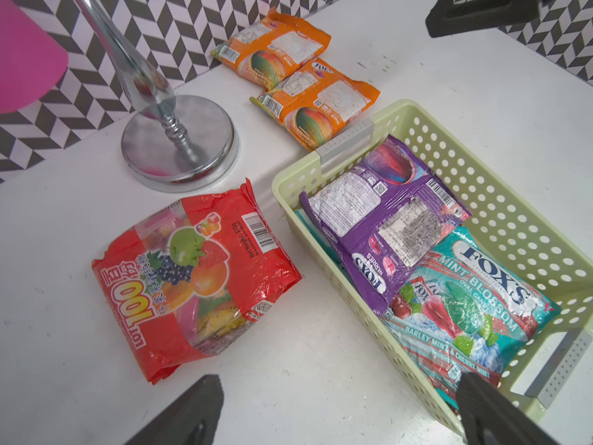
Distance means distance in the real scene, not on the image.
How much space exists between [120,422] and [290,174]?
28.2 centimetres

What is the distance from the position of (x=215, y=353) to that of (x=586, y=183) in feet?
1.858

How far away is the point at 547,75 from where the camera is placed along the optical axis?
1.444 ft

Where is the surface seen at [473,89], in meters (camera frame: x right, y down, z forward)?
(0.321, -0.226, 0.430)

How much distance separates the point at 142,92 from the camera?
291 millimetres

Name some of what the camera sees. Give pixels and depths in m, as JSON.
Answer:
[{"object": "pale yellow-green basket", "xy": [405, 115], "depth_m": 0.316}, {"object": "teal packet", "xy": [490, 305], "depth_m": 0.226}, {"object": "red fruit-printed bag", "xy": [198, 277], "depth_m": 0.252}, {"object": "purple packet", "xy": [385, 227], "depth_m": 0.247}]

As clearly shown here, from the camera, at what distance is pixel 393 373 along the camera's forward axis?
0.253m

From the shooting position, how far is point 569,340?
0.190m

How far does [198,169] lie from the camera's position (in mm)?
347

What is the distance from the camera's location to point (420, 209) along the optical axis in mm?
253

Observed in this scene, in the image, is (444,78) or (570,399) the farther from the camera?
(444,78)

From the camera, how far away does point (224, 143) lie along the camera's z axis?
1.184 feet

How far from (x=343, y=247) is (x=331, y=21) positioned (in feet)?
1.591

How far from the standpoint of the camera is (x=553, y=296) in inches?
9.96

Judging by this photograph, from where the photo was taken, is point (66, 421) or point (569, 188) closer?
point (66, 421)

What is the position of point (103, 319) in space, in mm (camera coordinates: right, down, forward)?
(-210, 101, 295)

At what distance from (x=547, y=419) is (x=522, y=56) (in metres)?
0.590

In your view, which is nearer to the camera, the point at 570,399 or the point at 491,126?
the point at 570,399
